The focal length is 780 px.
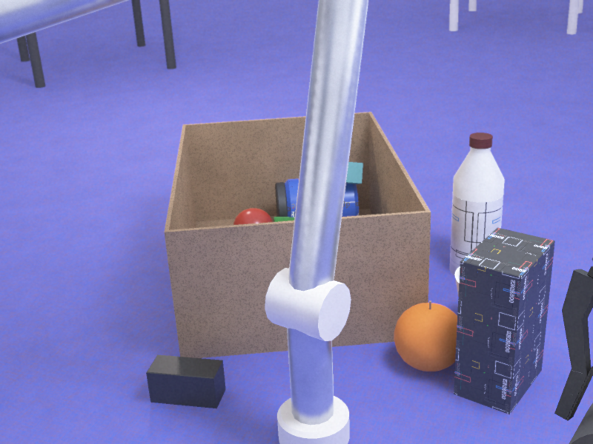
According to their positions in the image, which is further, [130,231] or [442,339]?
[130,231]

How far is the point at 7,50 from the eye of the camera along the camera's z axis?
2.668m

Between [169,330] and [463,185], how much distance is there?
42.7cm

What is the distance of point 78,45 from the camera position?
2.693 m

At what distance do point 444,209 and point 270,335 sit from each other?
48.5cm

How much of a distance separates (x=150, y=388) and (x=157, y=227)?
47.1 cm

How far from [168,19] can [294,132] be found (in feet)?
3.808

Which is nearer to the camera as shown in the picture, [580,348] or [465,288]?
[580,348]

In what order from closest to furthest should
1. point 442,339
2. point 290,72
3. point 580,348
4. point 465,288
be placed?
point 580,348 < point 465,288 < point 442,339 < point 290,72

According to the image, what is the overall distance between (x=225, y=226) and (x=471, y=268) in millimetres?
273

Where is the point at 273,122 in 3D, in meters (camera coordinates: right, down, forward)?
(-0.036, -0.158, 1.231)

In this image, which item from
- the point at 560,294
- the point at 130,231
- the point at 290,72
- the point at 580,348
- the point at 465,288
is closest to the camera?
the point at 580,348

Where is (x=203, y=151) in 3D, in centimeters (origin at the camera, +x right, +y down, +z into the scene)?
(-14.8, -11.3, 124.1)

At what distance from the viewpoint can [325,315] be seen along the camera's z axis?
0.699 m

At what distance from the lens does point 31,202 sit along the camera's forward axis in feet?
4.621

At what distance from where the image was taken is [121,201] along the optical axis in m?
1.392

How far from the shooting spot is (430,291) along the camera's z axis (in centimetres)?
105.2

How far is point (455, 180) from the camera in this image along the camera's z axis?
3.411 feet

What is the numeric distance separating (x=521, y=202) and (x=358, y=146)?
297mm

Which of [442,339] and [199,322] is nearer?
[442,339]

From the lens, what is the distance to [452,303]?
1024mm

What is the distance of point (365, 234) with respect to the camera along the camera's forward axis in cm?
88.4

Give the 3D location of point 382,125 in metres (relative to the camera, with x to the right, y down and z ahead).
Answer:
(0.190, -0.215, 1.725)
